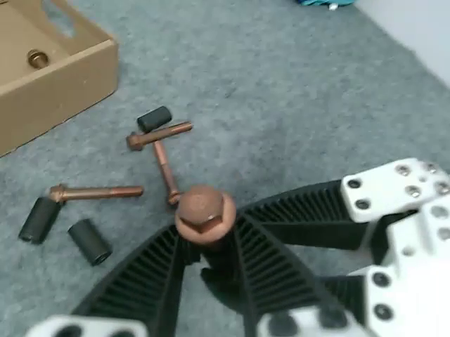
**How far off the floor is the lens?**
27.4 centimetres.

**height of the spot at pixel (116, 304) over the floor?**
18.4 centimetres.

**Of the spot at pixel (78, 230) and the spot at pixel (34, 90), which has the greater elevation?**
The spot at pixel (34, 90).

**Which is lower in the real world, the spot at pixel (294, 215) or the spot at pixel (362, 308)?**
The spot at pixel (294, 215).

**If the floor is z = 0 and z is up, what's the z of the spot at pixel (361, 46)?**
0.0 centimetres.

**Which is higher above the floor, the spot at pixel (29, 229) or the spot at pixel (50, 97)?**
The spot at pixel (50, 97).

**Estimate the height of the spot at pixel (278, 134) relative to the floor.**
0.0 centimetres.

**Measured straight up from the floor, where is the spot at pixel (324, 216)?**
16.4 centimetres.

